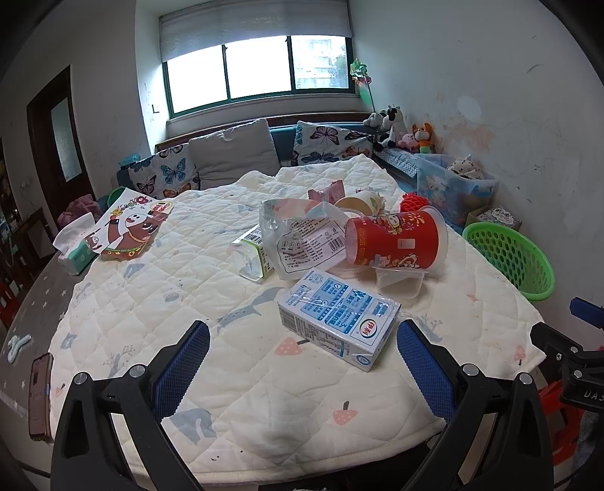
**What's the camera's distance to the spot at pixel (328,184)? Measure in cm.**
57.5 cm or so.

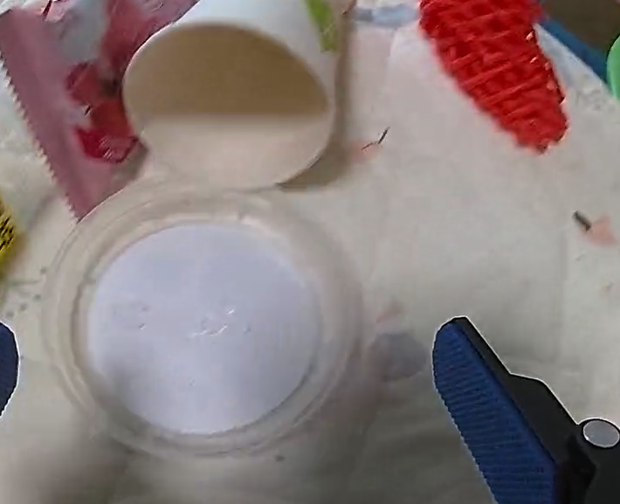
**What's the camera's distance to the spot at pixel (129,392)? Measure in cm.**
15.8 cm or so.

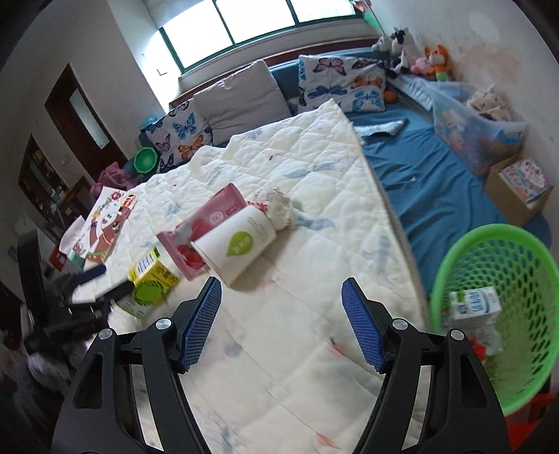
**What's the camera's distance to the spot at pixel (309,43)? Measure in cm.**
150.0 cm or so.

